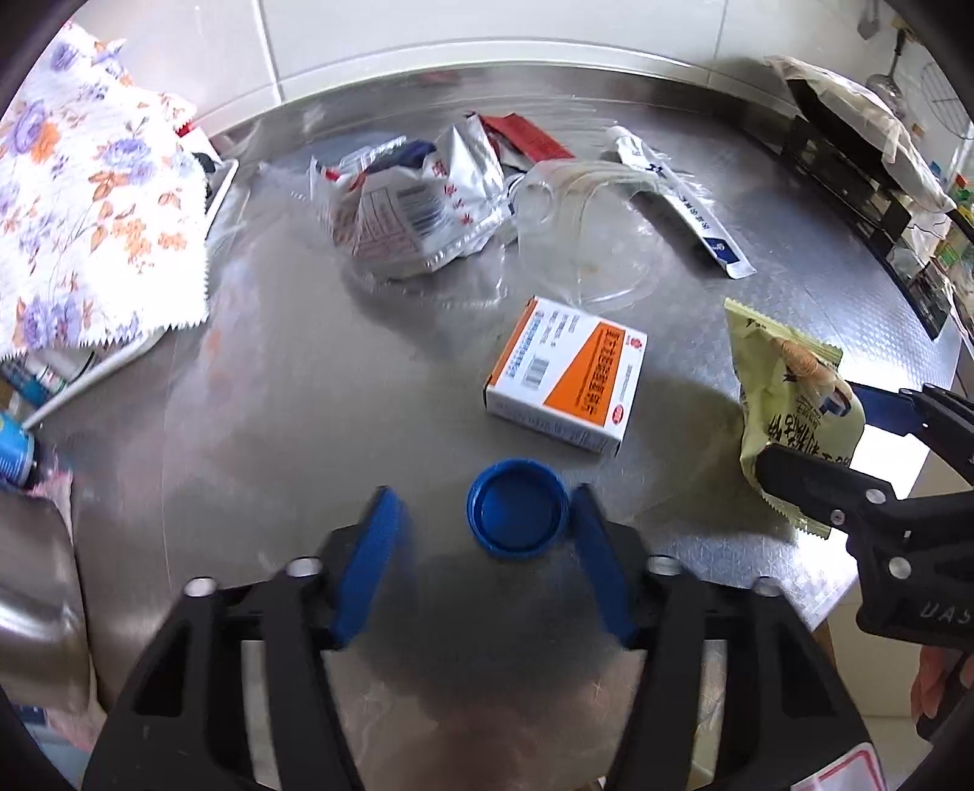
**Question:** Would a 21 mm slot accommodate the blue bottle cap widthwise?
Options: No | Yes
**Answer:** No

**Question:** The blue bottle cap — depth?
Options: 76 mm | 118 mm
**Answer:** 118 mm

